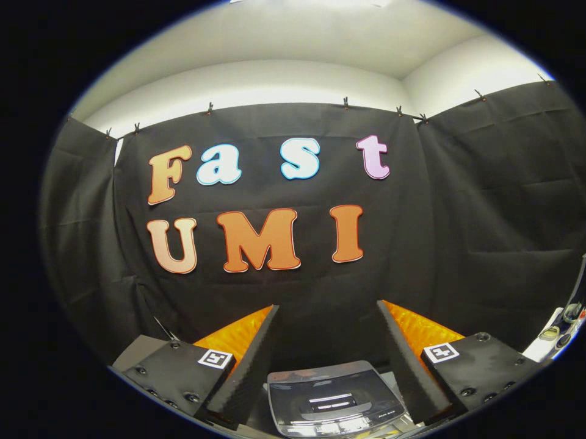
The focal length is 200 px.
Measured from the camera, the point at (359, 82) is 1211 millimetres away.
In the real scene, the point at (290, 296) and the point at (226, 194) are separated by 646 millimetres, point to point.
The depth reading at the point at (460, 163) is 818 millimetres.
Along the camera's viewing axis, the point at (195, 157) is 961 millimetres out.
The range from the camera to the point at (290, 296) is 916 millimetres.
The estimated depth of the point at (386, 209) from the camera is 981 millimetres.
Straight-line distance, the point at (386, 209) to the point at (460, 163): 595 millimetres.
